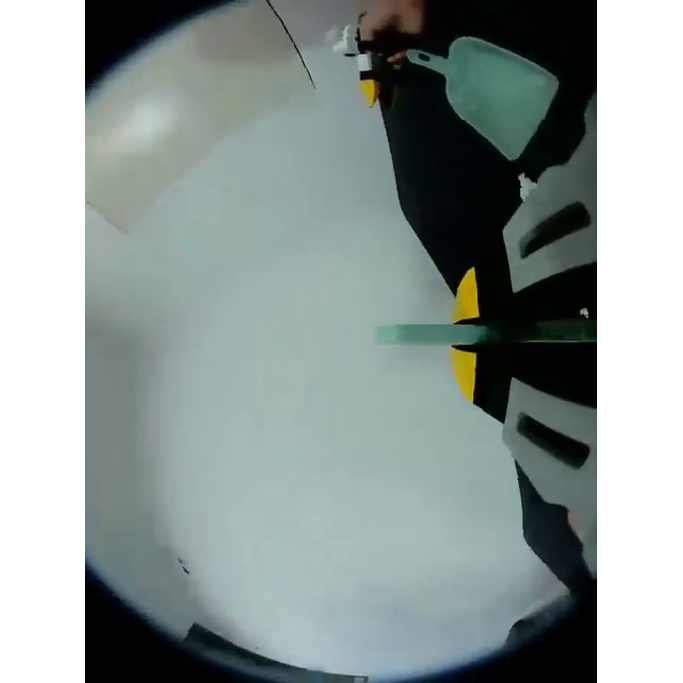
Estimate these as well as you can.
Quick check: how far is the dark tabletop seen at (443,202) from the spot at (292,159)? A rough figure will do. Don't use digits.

four hundred twenty-nine millimetres

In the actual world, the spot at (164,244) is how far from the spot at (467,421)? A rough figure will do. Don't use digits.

one thousand eighty-six millimetres

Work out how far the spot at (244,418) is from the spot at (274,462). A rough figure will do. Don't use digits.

one hundred sixty-five millimetres

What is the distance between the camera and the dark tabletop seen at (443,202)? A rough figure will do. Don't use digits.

three hundred ninety-nine millimetres

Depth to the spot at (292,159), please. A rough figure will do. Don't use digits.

four hundred eighty-four millimetres

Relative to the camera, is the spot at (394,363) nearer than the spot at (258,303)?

yes

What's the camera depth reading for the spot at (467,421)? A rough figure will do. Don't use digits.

four hundred seventy-five millimetres

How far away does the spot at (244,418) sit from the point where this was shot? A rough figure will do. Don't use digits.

six hundred seven millimetres

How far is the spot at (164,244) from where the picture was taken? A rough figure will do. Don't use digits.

five hundred fifty millimetres

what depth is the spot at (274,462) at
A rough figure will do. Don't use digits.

five hundred thirty-eight millimetres

